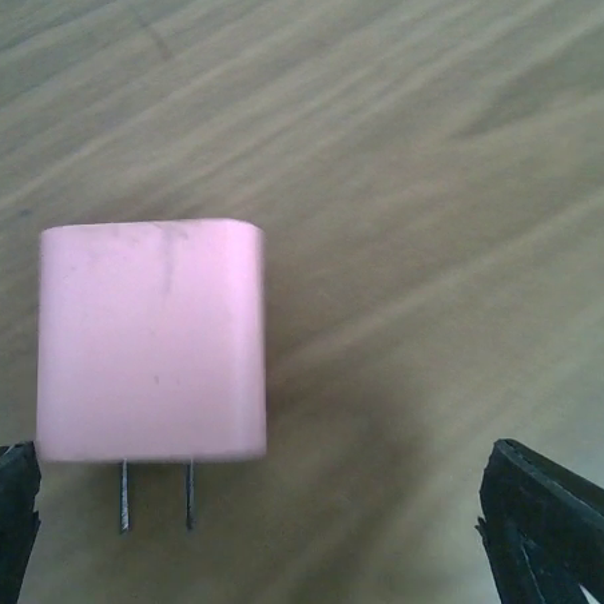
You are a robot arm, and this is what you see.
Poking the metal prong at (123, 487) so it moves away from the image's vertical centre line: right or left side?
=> right
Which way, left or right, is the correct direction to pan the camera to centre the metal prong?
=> left
